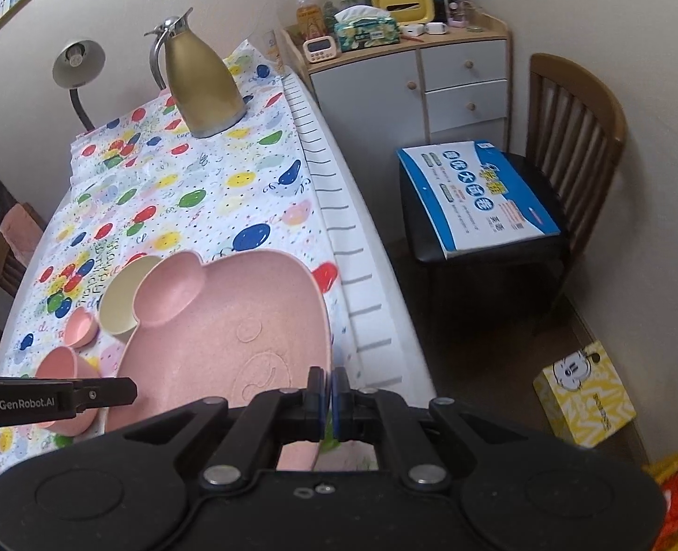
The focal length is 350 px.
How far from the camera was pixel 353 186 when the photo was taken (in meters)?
0.447

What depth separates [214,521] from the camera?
0.042 meters

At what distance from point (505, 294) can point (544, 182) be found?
16.88 inches

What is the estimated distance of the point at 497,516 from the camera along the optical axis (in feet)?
0.137

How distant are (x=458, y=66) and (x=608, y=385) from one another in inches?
38.03

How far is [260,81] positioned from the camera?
2.502 feet

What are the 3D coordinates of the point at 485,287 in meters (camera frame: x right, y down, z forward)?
(0.502, 0.038, 1.122)

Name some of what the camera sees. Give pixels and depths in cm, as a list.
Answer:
- pink bear-shaped plate (222, 329): 19.5 cm
- pink bowl (60, 363): 32.8 cm
- cream bowl (120, 297): 37.2 cm
- gold jug (203, 82): 59.0 cm
- drawer cabinet (427, 77): 80.0 cm
- yellow box (581, 395): 73.5 cm

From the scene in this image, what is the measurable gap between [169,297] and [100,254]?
1.422 feet

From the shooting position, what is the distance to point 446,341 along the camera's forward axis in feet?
3.415

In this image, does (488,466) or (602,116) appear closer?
(488,466)

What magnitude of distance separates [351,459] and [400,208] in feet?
3.234

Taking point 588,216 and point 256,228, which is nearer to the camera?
point 256,228

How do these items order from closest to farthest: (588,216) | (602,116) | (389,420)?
(389,420), (602,116), (588,216)

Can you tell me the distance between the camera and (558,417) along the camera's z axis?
2.471ft

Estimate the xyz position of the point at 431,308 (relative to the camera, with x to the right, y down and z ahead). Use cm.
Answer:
(30.1, 10.6, 110.4)

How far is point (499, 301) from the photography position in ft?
3.547

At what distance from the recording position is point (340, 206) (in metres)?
0.424
